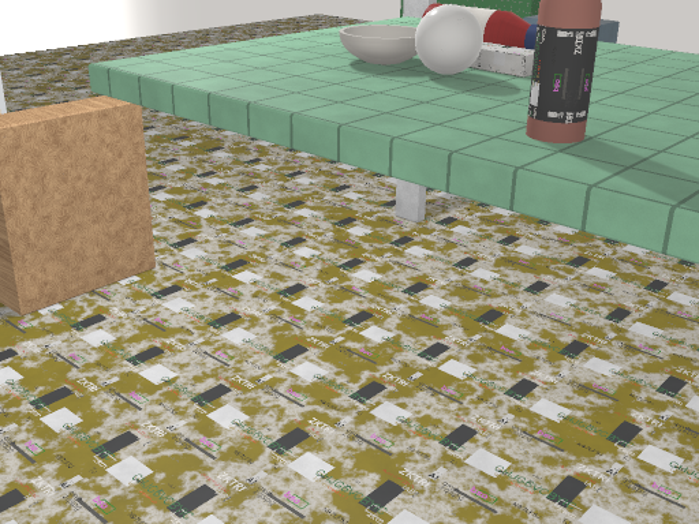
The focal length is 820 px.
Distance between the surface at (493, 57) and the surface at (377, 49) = 0.118 m
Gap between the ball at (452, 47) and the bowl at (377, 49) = 0.008 m
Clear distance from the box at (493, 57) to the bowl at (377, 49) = 0.038 m
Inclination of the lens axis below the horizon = 24 degrees
